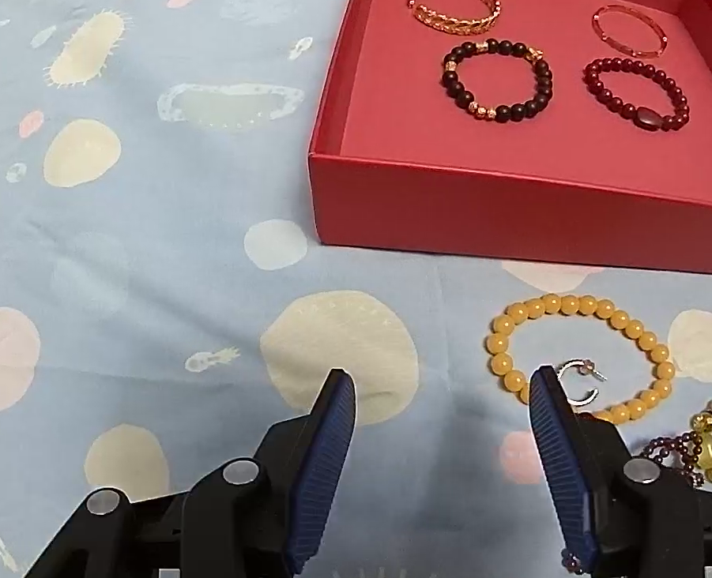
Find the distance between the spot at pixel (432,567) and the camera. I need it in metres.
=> 0.135m
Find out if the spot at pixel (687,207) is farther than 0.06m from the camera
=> Yes
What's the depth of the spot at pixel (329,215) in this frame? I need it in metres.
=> 0.166m
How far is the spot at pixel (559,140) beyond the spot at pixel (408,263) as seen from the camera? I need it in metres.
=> 0.028m
